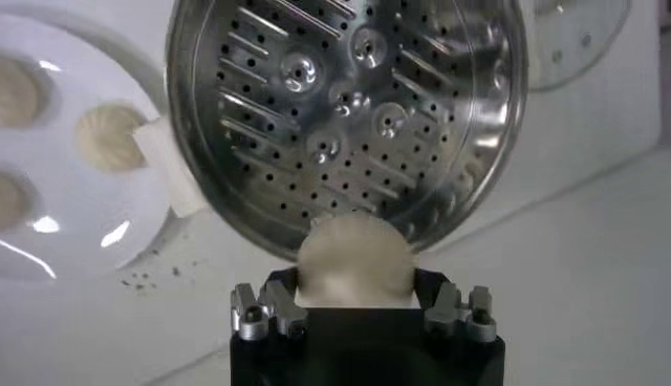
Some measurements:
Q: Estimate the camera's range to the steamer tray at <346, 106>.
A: Around 34.4 centimetres.
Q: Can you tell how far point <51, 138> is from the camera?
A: Estimated at 42.5 centimetres.
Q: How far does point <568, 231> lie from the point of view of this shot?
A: About 60.4 centimetres.
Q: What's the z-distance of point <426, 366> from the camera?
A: Point <426, 366> sits about 12.8 centimetres away.
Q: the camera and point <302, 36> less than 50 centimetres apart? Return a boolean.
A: true
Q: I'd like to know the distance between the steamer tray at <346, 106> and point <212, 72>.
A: Straight line: 12.8 centimetres.
